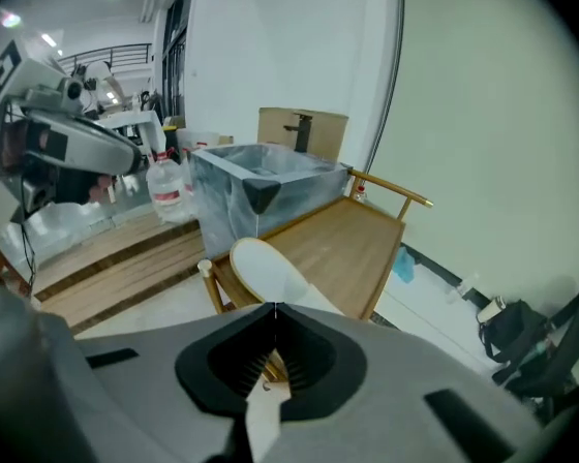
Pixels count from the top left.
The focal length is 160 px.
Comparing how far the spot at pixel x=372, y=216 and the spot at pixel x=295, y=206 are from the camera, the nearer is the spot at pixel x=295, y=206.
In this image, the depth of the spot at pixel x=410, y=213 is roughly 28.6 inches.
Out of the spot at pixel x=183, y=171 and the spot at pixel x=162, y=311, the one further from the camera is the spot at pixel x=183, y=171.
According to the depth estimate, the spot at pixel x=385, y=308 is 33.0 inches from the camera.
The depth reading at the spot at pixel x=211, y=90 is 42.9 inches.
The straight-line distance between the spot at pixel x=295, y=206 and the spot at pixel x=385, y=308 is 35.0 inches.
